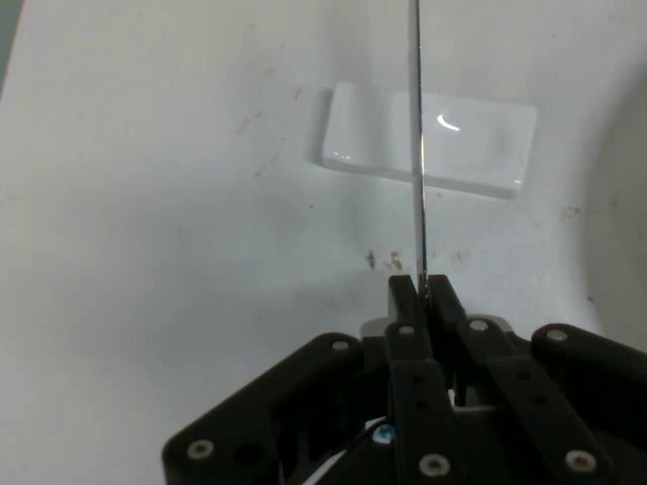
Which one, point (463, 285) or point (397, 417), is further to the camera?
point (463, 285)

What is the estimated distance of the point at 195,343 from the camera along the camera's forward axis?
0.24 meters

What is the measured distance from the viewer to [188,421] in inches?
9.59

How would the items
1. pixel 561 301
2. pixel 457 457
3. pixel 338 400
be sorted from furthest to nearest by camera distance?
1. pixel 561 301
2. pixel 338 400
3. pixel 457 457

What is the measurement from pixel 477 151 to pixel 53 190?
174 mm

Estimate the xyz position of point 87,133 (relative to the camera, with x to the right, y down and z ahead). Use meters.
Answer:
(-0.100, -0.045, 0.259)

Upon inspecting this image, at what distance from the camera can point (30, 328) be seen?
0.845 ft

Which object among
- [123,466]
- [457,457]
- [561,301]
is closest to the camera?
[457,457]

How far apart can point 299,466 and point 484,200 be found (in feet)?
0.45

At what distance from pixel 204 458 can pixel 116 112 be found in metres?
0.19

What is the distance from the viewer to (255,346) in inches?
9.50

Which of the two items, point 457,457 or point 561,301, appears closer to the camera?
point 457,457

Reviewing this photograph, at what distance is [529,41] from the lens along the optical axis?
0.23 metres

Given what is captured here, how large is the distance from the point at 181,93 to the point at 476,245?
0.13 m

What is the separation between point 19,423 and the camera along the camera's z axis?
0.838 feet

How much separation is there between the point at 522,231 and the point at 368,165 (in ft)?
0.20

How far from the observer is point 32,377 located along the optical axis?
0.840 feet

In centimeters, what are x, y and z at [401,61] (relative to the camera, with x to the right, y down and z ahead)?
(3.0, -7.1, 24.0)

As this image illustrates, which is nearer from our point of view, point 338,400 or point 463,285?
point 338,400

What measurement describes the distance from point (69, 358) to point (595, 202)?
0.21m

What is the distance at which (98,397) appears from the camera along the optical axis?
0.822ft

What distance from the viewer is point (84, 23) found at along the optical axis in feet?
0.86

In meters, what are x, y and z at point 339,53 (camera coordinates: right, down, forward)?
(0.006, -0.075, 0.244)
